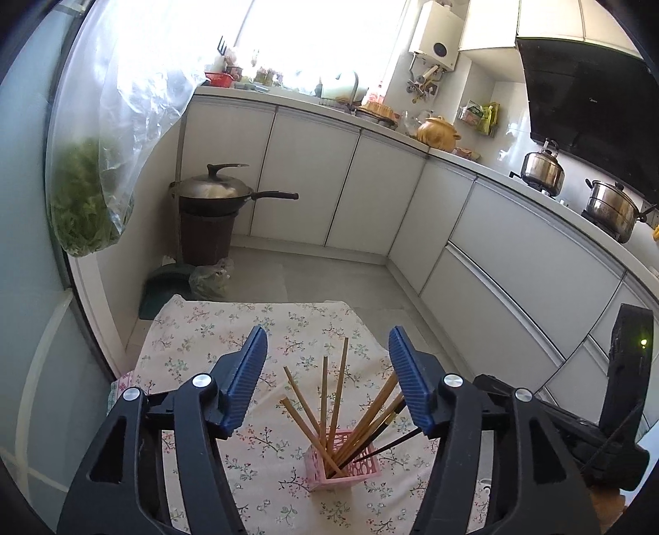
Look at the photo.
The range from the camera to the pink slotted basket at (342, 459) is 28 centimetres.
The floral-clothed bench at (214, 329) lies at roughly 48 centimetres from the camera.
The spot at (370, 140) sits 110 centimetres from the camera.
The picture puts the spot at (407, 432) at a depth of 40 centimetres.
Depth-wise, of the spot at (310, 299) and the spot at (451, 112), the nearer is the spot at (310, 299).
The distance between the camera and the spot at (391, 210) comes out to 136 centimetres.
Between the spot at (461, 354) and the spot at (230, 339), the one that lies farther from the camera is the spot at (461, 354).
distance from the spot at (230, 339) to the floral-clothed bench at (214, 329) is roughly 4 centimetres
